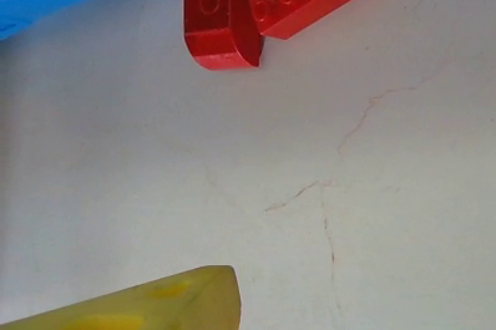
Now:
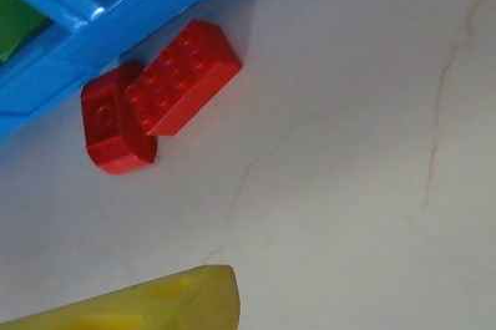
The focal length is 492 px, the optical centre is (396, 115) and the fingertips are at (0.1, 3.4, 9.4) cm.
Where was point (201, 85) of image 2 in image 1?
out of view
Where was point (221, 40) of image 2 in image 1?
out of view
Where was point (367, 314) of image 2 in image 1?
[494, 300]
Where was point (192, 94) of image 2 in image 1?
out of view
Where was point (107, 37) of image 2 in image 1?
out of view
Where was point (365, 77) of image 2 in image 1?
out of view
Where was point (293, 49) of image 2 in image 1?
out of view
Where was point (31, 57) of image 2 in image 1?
out of view
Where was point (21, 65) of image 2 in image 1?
out of view
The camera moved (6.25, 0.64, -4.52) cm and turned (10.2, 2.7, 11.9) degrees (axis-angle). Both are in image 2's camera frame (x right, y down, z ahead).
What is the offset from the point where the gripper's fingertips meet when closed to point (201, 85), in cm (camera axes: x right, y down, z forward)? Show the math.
Same point in image 1: out of view, so can't triangulate
Depth by eye ≈ 26.0 cm
Right of the camera = (x − centre x) × depth ÷ focal length = (201 − 396) × 26.0 ÷ 492 = -10.3 cm
Down from the camera = (y − centre y) × depth ÷ focal length = (85 − 115) × 26.0 ÷ 492 = -1.6 cm
From the fingertips = (right, down, depth) − fingertips = (-10.3, -1.6, 26.0) − (0.1, 3.4, 9.4) = (-10.4, -5.0, 16.6) cm
Between the fingers? no
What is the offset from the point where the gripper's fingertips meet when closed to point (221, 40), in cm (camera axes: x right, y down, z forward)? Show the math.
Same point in image 1: out of view, so can't triangulate
Depth by eye ≈ 26.7 cm
Right of the camera = (x − centre x) × depth ÷ focal length = (221 − 396) × 26.7 ÷ 492 = -9.5 cm
Down from the camera = (y − centre y) × depth ÷ focal length = (40 − 115) × 26.7 ÷ 492 = -4.1 cm
From the fingertips = (right, down, depth) − fingertips = (-9.5, -4.1, 26.7) − (0.1, 3.4, 9.4) = (-9.6, -7.5, 17.3) cm
Between the fingers? no
